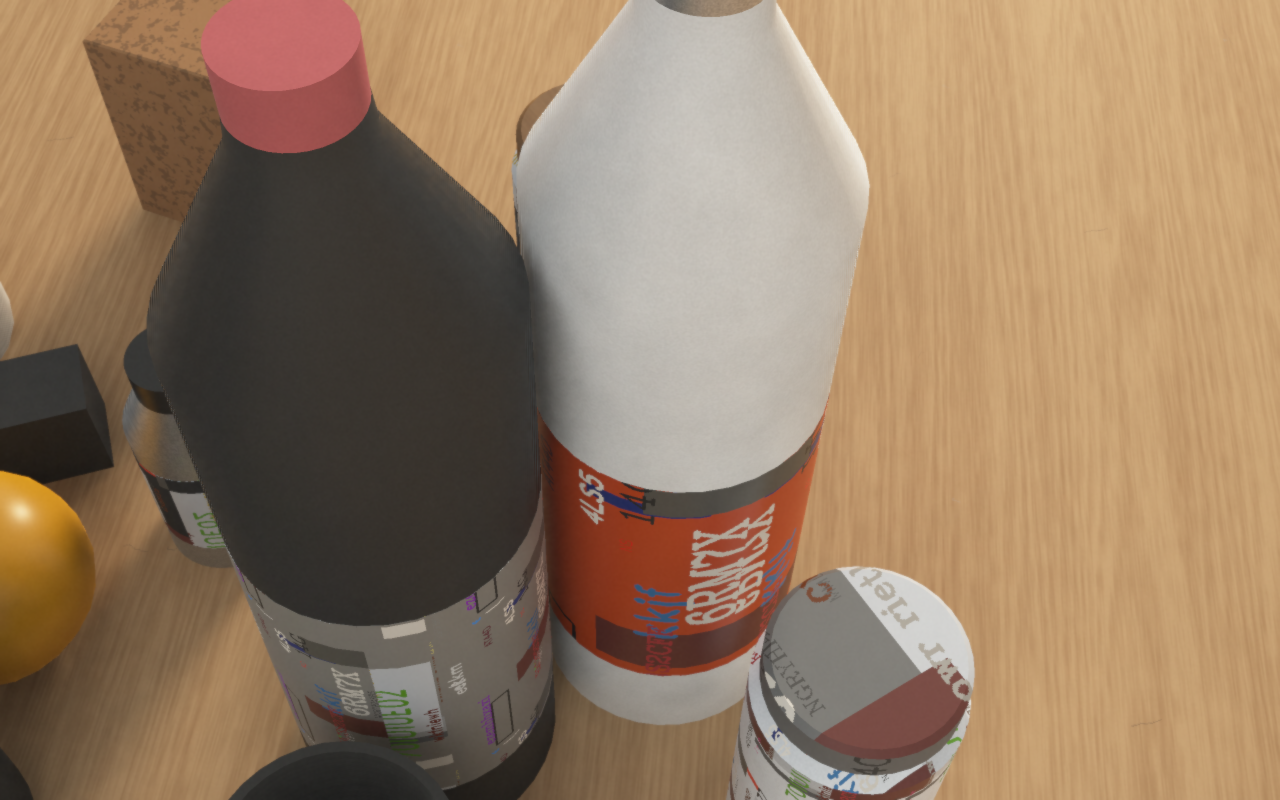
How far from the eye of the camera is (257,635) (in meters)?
0.554

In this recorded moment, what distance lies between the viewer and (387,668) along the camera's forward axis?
0.406m

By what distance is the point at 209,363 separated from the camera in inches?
12.61

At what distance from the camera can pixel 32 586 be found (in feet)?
1.645

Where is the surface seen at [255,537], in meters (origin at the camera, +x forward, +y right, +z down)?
(0.361, -0.092, 0.033)

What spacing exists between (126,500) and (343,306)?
1.042 ft

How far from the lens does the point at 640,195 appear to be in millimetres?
339

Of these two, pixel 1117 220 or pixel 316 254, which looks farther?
pixel 1117 220

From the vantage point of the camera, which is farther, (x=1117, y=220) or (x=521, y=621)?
(x=1117, y=220)

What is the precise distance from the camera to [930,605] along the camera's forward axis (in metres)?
0.420

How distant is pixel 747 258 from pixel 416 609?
12.5 centimetres

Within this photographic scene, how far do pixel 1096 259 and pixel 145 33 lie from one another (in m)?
0.416

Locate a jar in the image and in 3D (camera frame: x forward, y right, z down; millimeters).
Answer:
(854, 693), at (404, 58, 79)

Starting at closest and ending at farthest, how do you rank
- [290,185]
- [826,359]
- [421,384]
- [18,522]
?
[290,185] < [421,384] < [826,359] < [18,522]

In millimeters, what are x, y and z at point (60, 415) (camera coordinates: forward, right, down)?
(563, -217, 6)

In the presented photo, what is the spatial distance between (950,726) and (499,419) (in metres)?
0.152

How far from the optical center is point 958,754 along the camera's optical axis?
0.533 metres

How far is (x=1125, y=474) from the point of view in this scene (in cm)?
60.4
